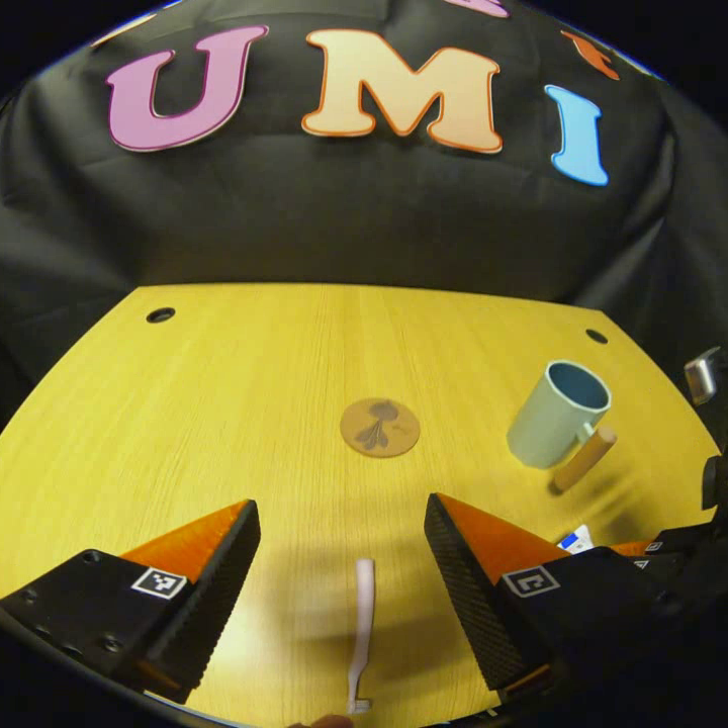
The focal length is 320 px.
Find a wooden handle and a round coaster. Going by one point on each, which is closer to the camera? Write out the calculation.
Wooden handle: at (574, 468), depth ~ 21.0 cm
Round coaster: at (377, 426), depth ~ 30.0 cm
Compare the depths: 21.0 < 30.0
Closer to the camera: wooden handle
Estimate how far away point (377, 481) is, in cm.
25.6
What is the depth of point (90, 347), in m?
0.38
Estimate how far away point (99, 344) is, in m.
0.39
